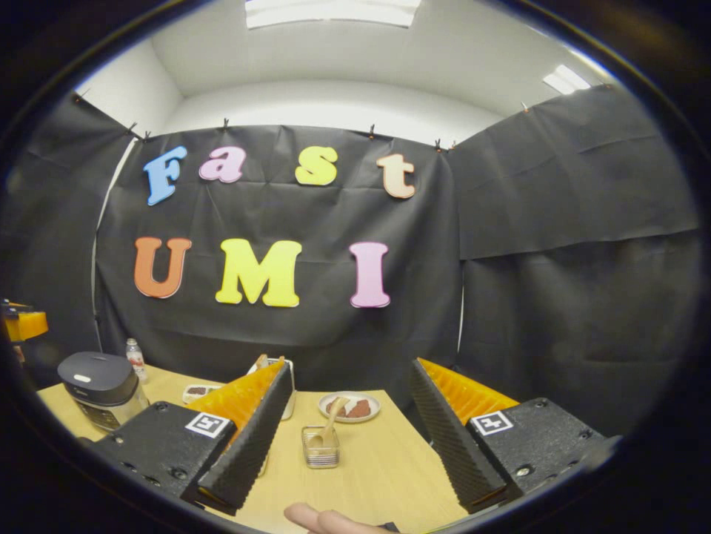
Tell me the distance from the camera to the spot at pixel x=394, y=242.
A) 264.3 inches B) 76.9 inches C) 142.6 inches D) 41.5 inches
D
Could you tell me how far apart the spot at pixel x=449, y=167 and the spot at pixel x=394, y=242 really are?
A) 6.1 inches B) 12.9 inches C) 27.2 inches
C
What's the depth of the spot at pixel x=190, y=155 in this frame?
A) 19.6 inches B) 35.7 inches C) 10.7 inches
B
Range to the spot at pixel x=435, y=100?
A) 31.4 inches B) 54.8 inches
B
The spot at pixel x=449, y=167 is how far from the camera?
A) 48.3 inches B) 27.7 inches C) 15.9 inches
A
Tell me the distance from the camera to the spot at pixel x=395, y=397.
A) 14.3 inches B) 8.9 inches C) 23.2 inches D) 37.4 inches
D
Distance of the spot at pixel x=449, y=351 from the lens?
A) 72.3 inches B) 40.0 inches
B
How far does the spot at pixel x=395, y=397 sit from the spot at pixel x=190, y=155?
A) 99.2 inches B) 145.5 inches C) 46.1 inches D) 67.6 inches
D
